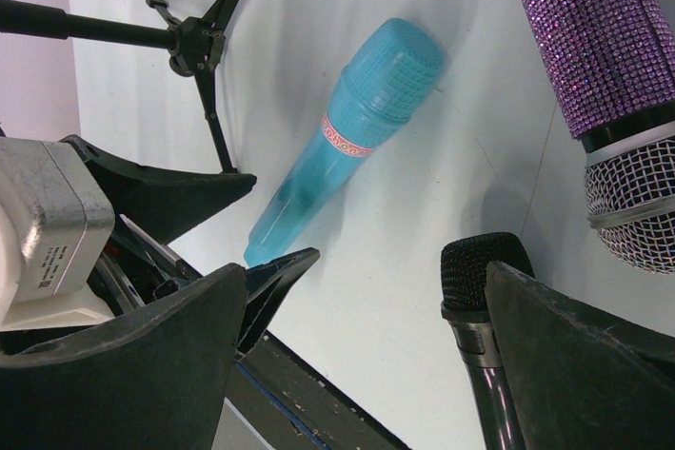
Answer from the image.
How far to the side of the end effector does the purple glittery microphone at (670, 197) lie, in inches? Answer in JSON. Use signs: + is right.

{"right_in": 3.8}

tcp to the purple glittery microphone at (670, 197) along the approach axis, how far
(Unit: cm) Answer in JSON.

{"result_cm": 0.7}

